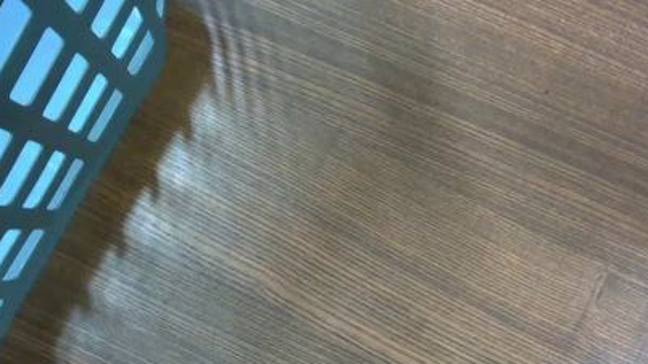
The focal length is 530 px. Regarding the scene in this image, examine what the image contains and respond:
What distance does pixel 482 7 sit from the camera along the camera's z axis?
1.002 feet

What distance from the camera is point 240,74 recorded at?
0.30 metres

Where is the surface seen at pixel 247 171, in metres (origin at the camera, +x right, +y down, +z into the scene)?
(-0.042, -0.005, 0.291)

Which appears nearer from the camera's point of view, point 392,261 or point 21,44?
point 21,44

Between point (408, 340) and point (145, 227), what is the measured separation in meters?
0.15

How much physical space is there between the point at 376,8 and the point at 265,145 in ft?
0.33

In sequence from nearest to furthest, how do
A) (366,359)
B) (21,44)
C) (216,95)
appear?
(21,44)
(366,359)
(216,95)

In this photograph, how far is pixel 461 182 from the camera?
0.29 meters

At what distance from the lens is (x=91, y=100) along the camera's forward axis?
0.22 m

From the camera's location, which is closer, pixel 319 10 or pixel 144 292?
pixel 144 292

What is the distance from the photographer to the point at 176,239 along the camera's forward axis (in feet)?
0.94

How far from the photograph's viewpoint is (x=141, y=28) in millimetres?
238

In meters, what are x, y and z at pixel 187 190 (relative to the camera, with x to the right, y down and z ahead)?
(-0.075, 0.005, 0.289)

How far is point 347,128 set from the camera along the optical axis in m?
0.29

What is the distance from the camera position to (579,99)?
29.6 cm

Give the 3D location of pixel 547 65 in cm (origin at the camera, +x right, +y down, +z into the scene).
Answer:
(12.7, -6.6, 29.9)

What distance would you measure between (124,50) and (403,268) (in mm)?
174

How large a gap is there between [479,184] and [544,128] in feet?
0.16

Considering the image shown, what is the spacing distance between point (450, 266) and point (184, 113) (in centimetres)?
17.0

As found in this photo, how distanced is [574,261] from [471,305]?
0.202 feet

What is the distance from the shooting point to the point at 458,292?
27.9 cm

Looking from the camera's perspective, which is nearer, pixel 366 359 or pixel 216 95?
pixel 366 359

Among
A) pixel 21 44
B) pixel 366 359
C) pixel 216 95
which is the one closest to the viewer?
pixel 21 44
